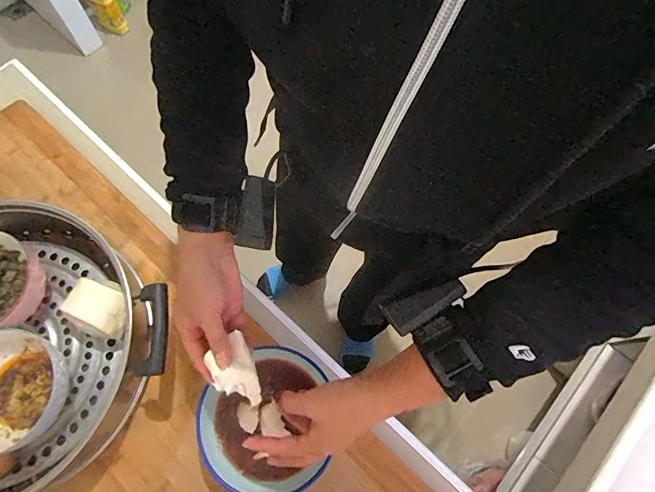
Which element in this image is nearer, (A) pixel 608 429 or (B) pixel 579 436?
(A) pixel 608 429

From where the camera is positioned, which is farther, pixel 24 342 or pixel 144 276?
pixel 144 276

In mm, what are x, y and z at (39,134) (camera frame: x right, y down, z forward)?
(-501, -193, 652)

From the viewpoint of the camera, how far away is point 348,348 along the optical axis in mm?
1272

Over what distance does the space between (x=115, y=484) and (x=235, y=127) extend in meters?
0.462

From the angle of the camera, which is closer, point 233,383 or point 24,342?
point 233,383

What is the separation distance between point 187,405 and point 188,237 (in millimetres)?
268

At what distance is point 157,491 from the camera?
47.9cm

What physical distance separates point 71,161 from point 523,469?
43.13 inches

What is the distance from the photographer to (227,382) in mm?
384

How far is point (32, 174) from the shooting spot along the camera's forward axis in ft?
2.039

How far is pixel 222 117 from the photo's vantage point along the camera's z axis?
39.2 cm

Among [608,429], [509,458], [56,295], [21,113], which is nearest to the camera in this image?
[56,295]

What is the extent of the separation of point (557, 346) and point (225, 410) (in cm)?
36.3

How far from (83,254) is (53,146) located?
0.740ft

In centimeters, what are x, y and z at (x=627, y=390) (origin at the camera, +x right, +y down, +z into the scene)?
(44.5, 21.6, 62.3)

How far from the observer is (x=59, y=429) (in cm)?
47.3

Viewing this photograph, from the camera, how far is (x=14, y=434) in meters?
0.448

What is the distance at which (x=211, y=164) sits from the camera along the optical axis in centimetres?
39.6

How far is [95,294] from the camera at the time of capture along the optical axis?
0.492 meters

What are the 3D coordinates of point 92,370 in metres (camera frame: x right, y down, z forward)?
(-0.312, 0.165, 0.504)

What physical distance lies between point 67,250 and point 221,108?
0.363 meters

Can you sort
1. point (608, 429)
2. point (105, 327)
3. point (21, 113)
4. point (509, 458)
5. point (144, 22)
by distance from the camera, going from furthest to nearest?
1. point (144, 22)
2. point (509, 458)
3. point (21, 113)
4. point (608, 429)
5. point (105, 327)
